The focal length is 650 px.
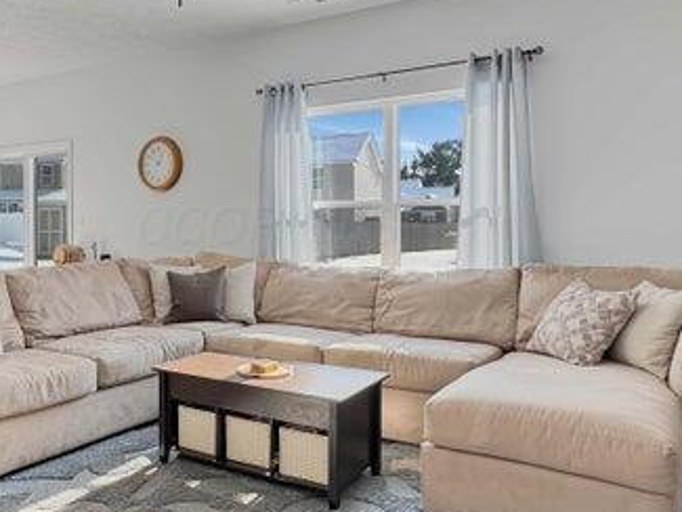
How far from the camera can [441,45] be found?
4.30m

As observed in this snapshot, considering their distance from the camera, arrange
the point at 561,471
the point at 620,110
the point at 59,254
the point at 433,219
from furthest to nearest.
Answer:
the point at 59,254, the point at 433,219, the point at 620,110, the point at 561,471

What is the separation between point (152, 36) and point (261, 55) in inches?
36.1

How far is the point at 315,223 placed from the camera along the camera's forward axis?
4851mm

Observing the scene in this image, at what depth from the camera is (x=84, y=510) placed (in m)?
2.56

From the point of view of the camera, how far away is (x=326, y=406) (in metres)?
2.67

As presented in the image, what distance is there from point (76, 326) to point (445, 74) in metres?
2.83

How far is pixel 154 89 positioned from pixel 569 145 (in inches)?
137

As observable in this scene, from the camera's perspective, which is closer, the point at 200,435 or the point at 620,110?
the point at 200,435

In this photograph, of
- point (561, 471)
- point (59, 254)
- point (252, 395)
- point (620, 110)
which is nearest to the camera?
point (561, 471)

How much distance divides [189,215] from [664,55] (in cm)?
355

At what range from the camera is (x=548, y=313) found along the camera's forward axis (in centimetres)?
346

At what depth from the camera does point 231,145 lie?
16.9ft

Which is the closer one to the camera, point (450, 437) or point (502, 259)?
point (450, 437)

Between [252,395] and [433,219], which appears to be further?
[433,219]

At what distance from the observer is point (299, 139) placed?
4729mm

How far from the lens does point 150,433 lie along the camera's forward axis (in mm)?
3494

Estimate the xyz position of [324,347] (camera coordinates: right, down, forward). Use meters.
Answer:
(-0.11, 0.50, 3.66)

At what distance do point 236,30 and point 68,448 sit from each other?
10.8 feet

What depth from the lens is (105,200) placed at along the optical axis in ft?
19.4

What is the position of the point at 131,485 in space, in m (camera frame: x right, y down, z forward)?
(-0.92, 1.00, 2.81)

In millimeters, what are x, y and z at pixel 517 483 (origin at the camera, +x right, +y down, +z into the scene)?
(612, 804, 2451)

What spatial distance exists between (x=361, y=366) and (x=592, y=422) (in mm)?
1389
